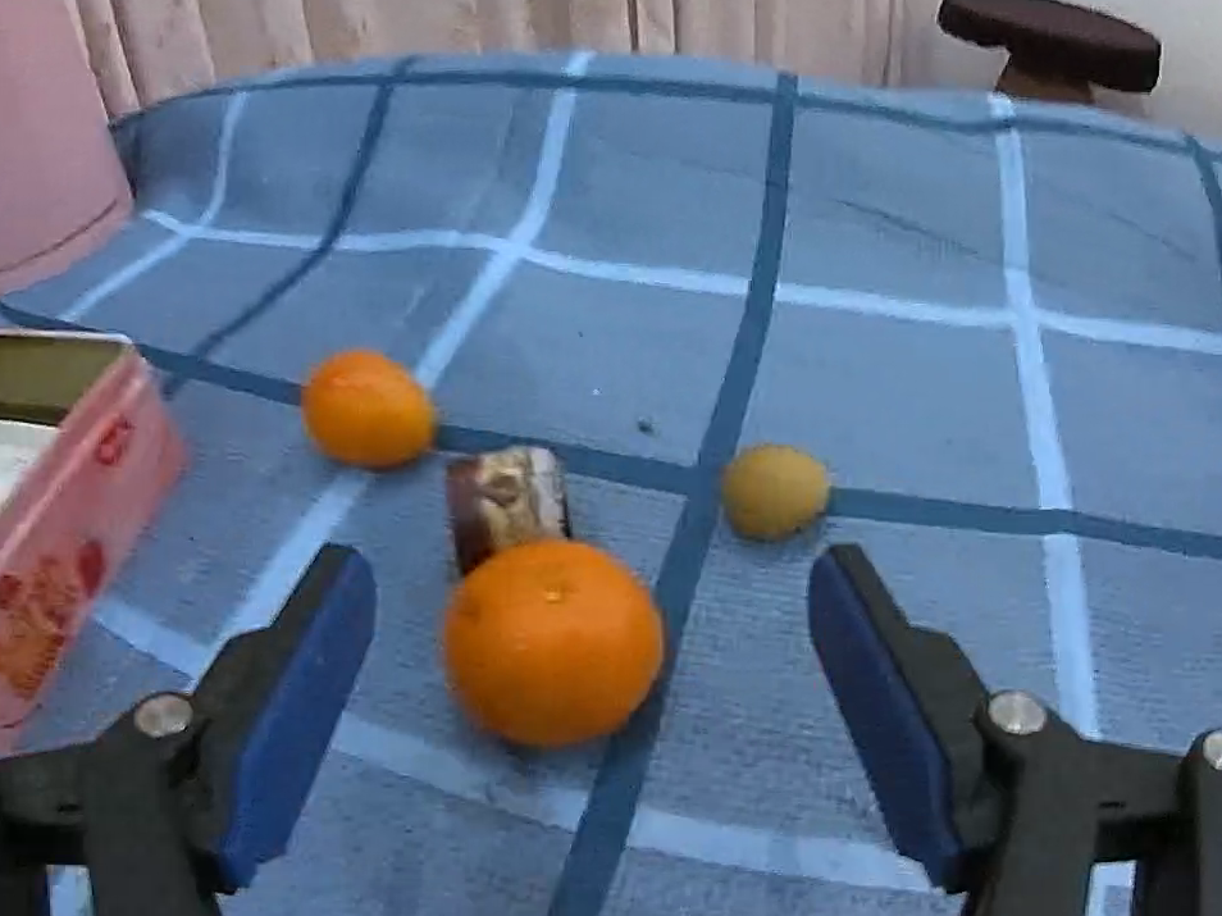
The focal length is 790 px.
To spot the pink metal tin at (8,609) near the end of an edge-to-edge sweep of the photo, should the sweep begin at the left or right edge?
right
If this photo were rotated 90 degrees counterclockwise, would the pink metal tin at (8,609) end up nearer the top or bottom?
bottom
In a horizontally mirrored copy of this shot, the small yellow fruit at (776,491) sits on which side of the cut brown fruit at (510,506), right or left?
left
